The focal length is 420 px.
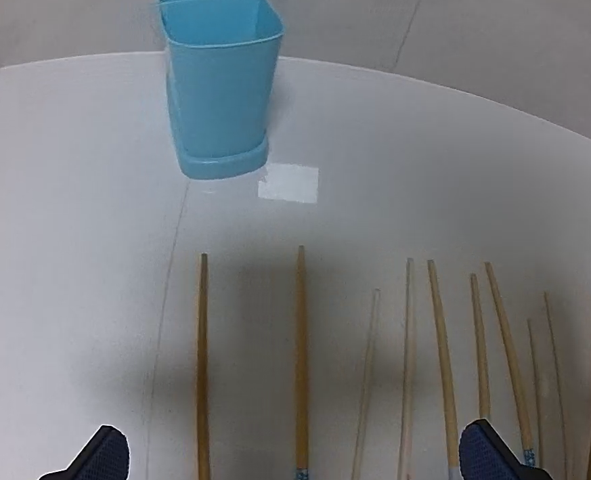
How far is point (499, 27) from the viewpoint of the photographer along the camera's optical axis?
373mm

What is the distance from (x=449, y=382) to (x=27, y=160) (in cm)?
40.4

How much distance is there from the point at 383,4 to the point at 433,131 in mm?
144

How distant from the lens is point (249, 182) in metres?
0.337

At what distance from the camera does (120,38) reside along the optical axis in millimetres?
396

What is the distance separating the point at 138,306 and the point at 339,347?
0.463 ft

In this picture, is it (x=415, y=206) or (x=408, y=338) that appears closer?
(x=408, y=338)

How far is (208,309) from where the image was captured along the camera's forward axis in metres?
0.276

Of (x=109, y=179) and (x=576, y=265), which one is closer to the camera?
(x=109, y=179)

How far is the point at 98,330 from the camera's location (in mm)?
256

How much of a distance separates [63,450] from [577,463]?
0.392 metres

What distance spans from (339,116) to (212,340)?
249 mm

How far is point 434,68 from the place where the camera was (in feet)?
1.426

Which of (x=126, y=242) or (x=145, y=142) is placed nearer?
(x=126, y=242)

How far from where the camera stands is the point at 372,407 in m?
0.256

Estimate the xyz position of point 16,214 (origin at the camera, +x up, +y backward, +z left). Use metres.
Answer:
(0.032, -0.295, 0.232)

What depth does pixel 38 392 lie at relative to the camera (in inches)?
8.94

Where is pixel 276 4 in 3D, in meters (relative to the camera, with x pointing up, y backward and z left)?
(0.242, -0.375, 0.018)

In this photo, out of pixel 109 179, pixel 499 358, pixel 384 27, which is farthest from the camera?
pixel 384 27

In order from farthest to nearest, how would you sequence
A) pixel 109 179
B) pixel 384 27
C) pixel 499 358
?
1. pixel 384 27
2. pixel 109 179
3. pixel 499 358

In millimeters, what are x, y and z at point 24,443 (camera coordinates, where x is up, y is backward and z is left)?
(-125, -207, 181)

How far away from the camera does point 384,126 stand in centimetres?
40.0

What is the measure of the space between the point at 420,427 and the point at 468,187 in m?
0.232
